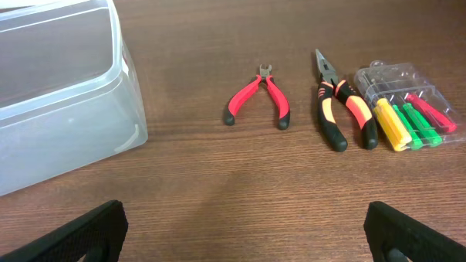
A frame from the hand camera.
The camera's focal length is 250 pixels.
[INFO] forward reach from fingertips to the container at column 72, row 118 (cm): 11.0
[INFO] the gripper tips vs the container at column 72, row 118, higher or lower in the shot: lower
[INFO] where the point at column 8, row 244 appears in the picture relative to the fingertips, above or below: below
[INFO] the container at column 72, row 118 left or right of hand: left
